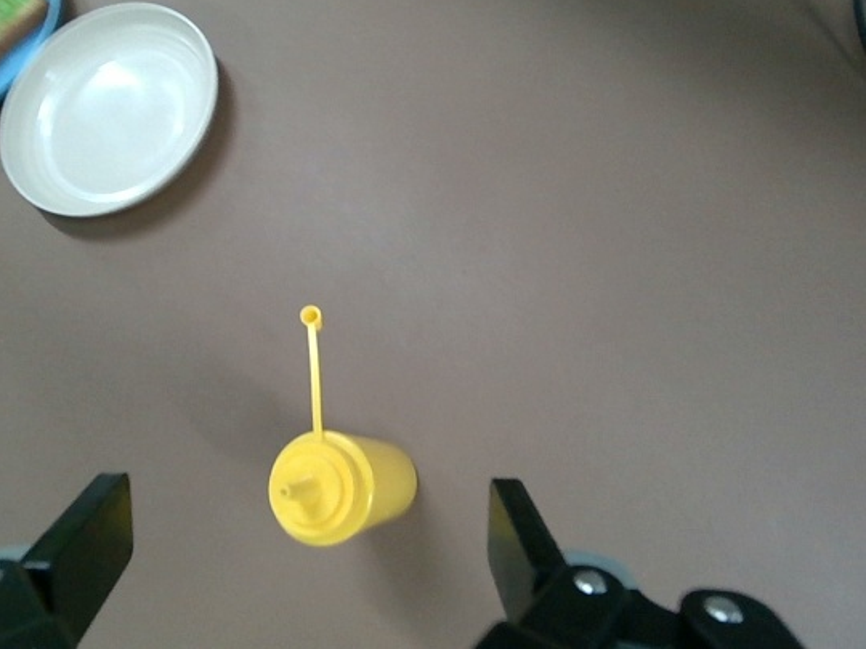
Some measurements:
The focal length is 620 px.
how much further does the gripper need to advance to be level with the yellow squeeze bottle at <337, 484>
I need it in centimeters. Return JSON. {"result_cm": 8.5}
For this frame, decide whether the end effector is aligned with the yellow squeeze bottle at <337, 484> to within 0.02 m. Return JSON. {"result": false}
